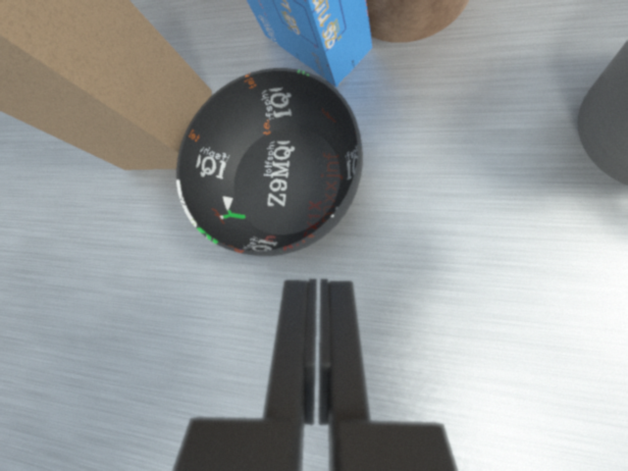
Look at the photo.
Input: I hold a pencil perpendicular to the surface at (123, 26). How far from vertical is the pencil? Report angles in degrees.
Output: 90 degrees.
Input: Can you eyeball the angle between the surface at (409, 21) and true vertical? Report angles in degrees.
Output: 2 degrees.
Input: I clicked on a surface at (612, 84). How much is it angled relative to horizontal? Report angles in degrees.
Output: 88 degrees.
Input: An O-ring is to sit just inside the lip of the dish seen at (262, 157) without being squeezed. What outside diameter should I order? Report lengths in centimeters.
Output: 10.6 centimetres.
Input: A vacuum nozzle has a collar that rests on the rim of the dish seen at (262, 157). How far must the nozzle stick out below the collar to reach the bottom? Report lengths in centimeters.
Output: 3.9 centimetres.
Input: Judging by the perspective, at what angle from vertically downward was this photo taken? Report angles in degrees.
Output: 18 degrees.
